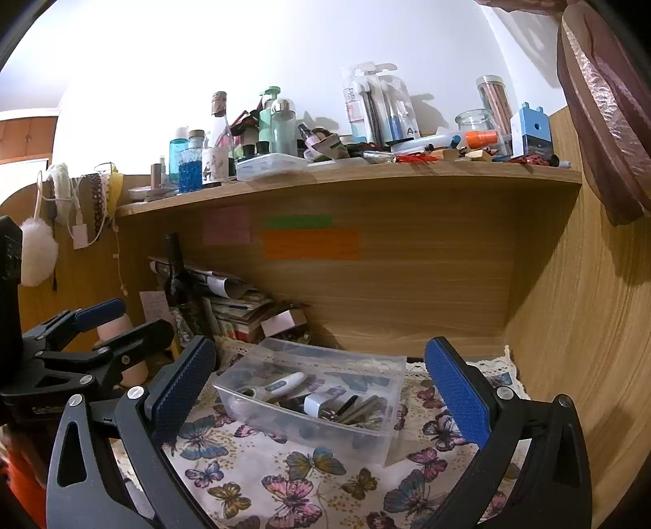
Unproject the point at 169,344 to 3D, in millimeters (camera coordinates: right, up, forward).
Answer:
(-89, -44, 126)

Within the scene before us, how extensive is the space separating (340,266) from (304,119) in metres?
0.315

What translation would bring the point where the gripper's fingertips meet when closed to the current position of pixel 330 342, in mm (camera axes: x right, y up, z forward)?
(24, -124, 414)

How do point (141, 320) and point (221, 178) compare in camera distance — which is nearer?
point (221, 178)

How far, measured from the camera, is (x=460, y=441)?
24.4cm

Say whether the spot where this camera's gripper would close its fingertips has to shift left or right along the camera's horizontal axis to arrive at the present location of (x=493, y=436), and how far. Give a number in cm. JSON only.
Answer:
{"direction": "right", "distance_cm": 4.7}

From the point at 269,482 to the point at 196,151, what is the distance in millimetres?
491

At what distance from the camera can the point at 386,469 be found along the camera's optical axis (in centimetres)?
23.0

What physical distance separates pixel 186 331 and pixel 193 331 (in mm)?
14

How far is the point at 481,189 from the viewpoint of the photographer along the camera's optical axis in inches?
14.41

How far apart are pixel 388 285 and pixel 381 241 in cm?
8.7

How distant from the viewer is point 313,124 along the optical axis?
452 mm

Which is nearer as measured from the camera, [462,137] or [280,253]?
[462,137]

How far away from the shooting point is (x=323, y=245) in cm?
49.5

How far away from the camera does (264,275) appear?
557 millimetres

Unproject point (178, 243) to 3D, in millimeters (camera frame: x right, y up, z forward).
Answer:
(-263, 48, 414)

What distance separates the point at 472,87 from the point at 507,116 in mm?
134

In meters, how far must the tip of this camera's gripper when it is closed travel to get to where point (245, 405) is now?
0.244

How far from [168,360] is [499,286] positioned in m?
0.736

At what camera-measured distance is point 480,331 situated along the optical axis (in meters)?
0.428

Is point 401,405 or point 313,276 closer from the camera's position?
point 401,405

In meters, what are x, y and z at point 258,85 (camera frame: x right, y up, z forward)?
(-0.143, 0.431, 0.459)

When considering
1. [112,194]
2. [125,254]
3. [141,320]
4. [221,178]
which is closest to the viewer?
[221,178]

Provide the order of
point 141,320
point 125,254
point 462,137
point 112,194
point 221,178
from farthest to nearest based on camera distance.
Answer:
point 141,320 > point 125,254 > point 112,194 > point 221,178 > point 462,137

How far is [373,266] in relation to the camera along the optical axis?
474 millimetres

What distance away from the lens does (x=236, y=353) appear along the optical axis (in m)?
0.484

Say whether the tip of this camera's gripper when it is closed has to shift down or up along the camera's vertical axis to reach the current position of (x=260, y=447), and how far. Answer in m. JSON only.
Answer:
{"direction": "down", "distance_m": 0.209}
